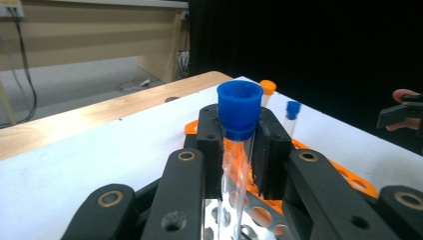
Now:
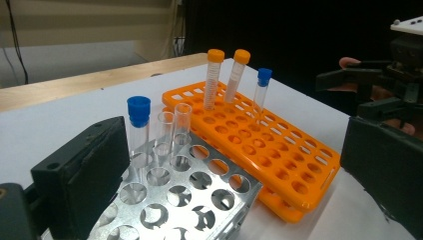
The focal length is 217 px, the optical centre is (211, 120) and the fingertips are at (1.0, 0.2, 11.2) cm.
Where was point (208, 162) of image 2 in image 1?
[249, 211]
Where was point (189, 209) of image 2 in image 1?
out of view
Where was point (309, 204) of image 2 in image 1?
out of view
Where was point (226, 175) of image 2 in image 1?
[271, 226]
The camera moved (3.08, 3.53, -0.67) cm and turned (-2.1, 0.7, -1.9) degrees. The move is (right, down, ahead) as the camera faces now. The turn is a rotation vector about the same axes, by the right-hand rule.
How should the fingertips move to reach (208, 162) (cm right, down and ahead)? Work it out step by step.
Same point in image 1: (249, 211)
Lens distortion: small
Corrected for the turn = (249, 211) rotated by (2.1, -0.7, 1.9) degrees = (243, 203)
Parallax in y = 203 - 162 = 41 px
Pixels from centre = 203 - 120 = 83 px
Depth = (focal length * move down - pixels from centre * move ahead) / parallax = (217 * 3.53 - 83 * (-0.67)) / 41 = (766.01 - (-55.61)) / 41 = 821.62 / 41 = 20.0 cm
Right of the camera = (x - centre x) * depth / focal length = (208 - 211) * 20.0 / 217 = -0.3 cm
Down from the camera = (y - centre y) * depth / focal length = (162 - 120) * 20.0 / 217 = 3.9 cm
From the fingertips = (right, down, depth) - fingertips = (-0.3, 3.9, 20.0) - (1.0, 0.2, 11.2) = (-1.3, 3.7, 8.8) cm
Between the fingers? no
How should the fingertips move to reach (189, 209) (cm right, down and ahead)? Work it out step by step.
Same point in image 1: out of view, so can't triangulate
Depth by eye ≈ 15.4 cm
Right of the camera = (x - centre x) * depth / focal length = (189 - 211) * 15.4 / 217 = -1.6 cm
Down from the camera = (y - centre y) * depth / focal length = (209 - 120) * 15.4 / 217 = 6.3 cm
From the fingertips = (right, down, depth) - fingertips = (-1.6, 6.3, 15.4) - (1.0, 0.2, 11.2) = (-2.6, 6.1, 4.2) cm
Between the fingers? no
